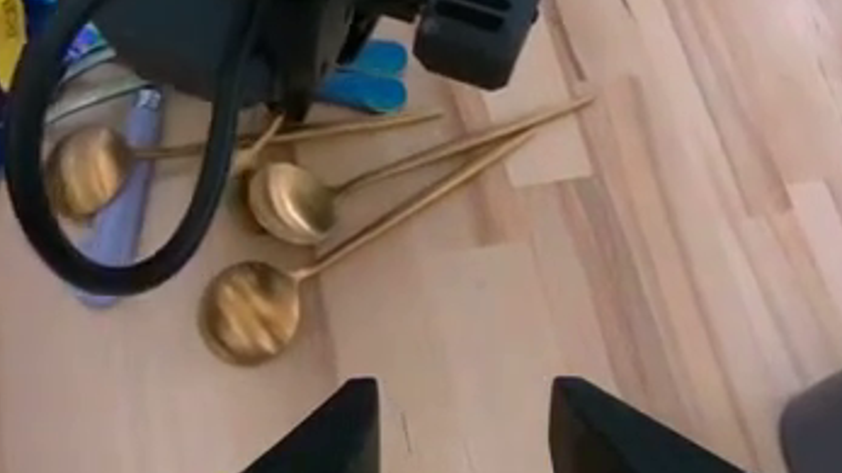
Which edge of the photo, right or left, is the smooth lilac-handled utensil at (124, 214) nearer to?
Left
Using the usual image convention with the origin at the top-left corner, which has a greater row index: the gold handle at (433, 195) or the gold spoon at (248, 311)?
The gold spoon
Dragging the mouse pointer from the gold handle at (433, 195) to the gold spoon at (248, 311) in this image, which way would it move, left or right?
Left
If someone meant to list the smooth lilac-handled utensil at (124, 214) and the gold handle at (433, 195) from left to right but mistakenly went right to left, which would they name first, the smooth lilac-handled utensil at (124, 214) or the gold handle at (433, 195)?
The gold handle
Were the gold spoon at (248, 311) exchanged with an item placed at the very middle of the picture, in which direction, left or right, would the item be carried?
Left
